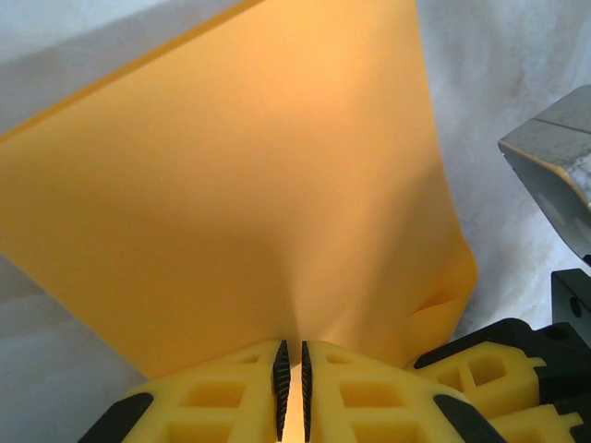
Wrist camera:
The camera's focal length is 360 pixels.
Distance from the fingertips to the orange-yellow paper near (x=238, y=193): 47 mm.
